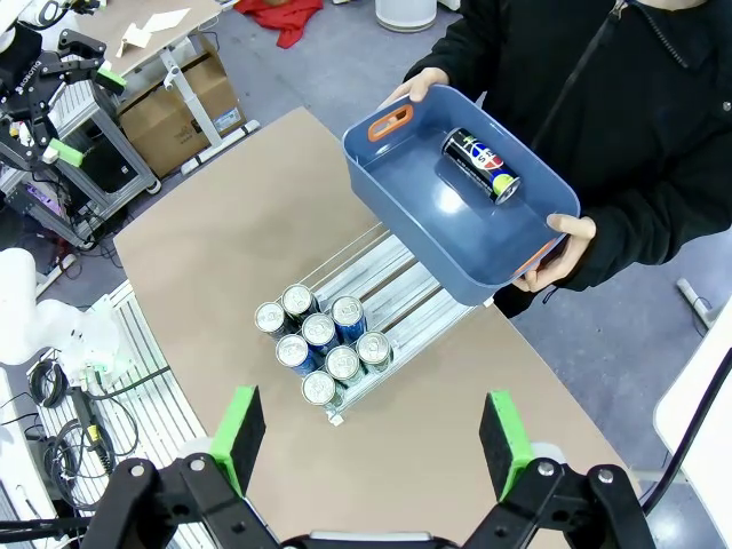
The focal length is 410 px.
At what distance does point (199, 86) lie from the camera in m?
1.782

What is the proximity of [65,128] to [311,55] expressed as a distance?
5.031 feet

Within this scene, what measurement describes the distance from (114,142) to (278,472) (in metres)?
1.661

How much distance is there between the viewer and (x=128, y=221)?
1963 mm

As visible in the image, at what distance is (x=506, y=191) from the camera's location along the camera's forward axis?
0.527 metres

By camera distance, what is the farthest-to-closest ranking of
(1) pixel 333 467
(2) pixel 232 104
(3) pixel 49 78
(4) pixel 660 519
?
1. (2) pixel 232 104
2. (4) pixel 660 519
3. (1) pixel 333 467
4. (3) pixel 49 78

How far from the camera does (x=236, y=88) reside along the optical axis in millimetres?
2223

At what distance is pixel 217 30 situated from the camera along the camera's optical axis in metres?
2.517

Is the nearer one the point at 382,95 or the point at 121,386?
the point at 121,386

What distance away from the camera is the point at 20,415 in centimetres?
154.5

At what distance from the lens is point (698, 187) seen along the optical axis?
42.6 cm

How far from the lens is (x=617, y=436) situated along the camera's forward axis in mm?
1452

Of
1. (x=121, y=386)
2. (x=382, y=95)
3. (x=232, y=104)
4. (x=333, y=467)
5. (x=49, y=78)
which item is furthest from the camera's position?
(x=382, y=95)

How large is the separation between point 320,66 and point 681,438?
2.451m

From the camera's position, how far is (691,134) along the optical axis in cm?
39.3

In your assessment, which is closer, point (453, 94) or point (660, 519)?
point (453, 94)

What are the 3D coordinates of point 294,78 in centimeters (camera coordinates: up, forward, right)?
(122.0, 220.2, -41.0)

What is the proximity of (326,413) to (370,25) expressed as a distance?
2.518 metres

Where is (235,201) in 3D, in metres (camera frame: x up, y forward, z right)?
(0.191, 0.903, -0.296)

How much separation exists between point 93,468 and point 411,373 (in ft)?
2.817

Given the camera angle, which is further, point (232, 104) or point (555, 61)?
point (232, 104)

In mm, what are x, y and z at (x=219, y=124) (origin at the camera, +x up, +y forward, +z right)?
(859, 1994, -774)

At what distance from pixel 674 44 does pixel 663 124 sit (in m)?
0.114
